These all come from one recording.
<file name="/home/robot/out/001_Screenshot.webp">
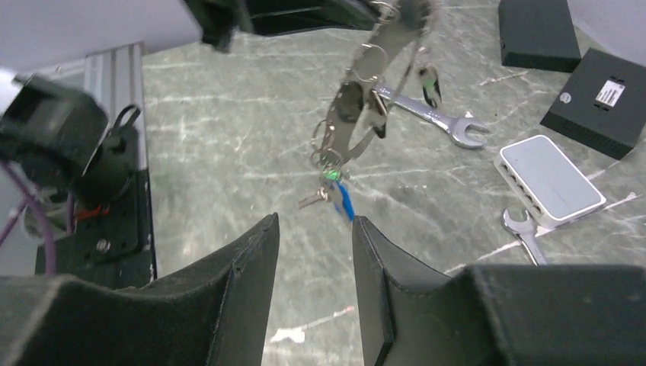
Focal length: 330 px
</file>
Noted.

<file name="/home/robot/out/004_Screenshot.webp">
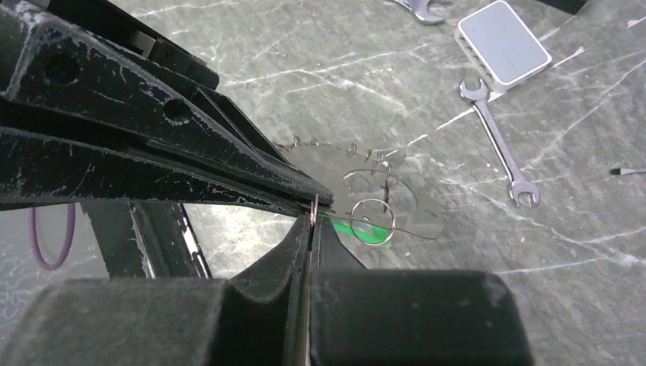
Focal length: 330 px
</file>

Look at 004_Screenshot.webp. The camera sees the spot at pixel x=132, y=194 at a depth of 112 mm.
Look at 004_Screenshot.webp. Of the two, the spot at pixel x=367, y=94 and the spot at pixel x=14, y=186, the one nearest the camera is the spot at pixel x=14, y=186.
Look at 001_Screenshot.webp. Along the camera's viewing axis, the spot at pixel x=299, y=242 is 371 mm out.
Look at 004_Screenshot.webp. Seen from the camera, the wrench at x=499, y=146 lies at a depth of 399 mm.
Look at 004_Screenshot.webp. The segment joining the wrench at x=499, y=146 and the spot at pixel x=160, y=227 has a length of 437 mm.
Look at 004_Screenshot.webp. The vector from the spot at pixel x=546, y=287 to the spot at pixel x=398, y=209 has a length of 183 mm.
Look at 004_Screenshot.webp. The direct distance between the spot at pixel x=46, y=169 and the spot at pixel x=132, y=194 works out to 26 mm.
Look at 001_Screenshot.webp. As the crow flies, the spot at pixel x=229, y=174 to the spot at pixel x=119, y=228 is 138 mm.
